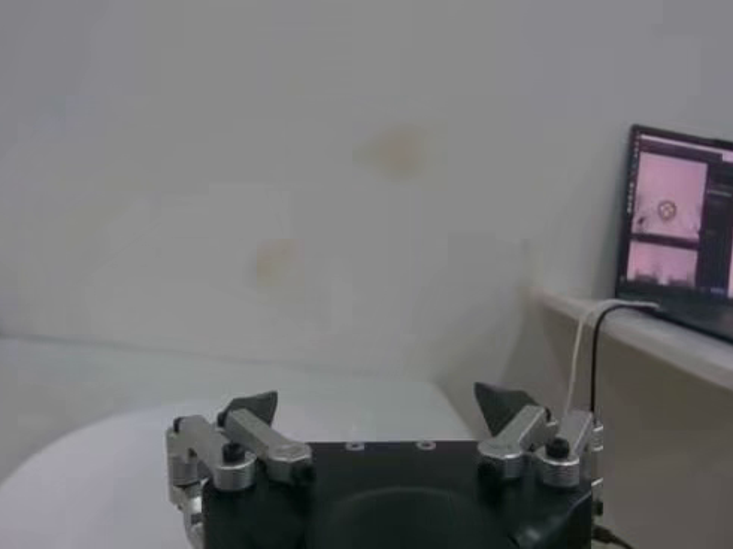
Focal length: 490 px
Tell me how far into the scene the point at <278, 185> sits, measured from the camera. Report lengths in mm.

666 millimetres

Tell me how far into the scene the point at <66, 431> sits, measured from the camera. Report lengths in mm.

439 millimetres

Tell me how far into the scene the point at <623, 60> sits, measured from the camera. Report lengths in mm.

715 millimetres

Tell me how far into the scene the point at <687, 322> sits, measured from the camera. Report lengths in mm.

561 millimetres

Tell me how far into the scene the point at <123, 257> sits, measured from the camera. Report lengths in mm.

650 millimetres

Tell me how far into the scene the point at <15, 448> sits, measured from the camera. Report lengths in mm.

405 millimetres

